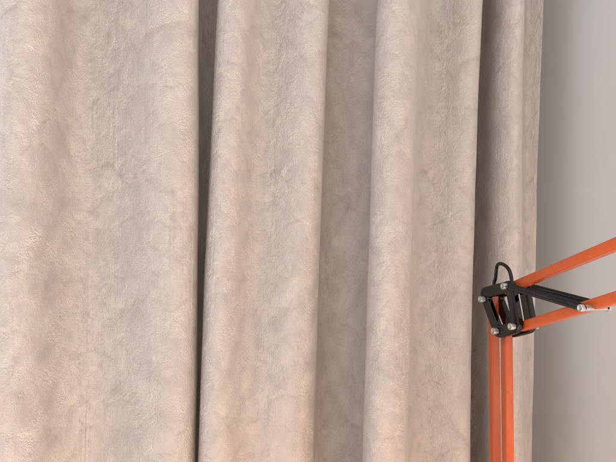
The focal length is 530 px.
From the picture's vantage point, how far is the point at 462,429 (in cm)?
64

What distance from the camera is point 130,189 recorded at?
58cm

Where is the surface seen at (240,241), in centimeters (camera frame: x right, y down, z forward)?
(-8, 1, 60)

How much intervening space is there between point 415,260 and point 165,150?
0.32 m

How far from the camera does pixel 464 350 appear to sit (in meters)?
0.65

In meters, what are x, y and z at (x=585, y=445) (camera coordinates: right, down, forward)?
(0.34, 0.27, 0.66)

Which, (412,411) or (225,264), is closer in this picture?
(225,264)

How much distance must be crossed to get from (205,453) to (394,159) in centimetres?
38

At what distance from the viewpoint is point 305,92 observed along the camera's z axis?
0.61 meters

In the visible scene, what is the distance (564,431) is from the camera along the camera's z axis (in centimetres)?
69

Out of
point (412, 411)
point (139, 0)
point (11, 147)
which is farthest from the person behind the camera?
point (412, 411)

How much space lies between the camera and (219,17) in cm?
59

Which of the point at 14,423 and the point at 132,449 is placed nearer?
the point at 14,423

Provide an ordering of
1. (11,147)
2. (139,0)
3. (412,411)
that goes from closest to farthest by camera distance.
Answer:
(11,147)
(139,0)
(412,411)

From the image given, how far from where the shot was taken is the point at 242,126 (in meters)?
0.59

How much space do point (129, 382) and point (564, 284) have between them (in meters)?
0.55

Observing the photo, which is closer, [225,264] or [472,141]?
[225,264]

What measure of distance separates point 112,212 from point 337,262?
0.28 metres

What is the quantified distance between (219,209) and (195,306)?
0.11 metres

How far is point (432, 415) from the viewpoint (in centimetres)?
65

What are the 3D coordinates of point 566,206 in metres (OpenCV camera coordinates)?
(0.34, -0.03, 0.70)

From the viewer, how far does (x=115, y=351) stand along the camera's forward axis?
0.58 metres

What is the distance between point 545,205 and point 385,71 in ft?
1.04
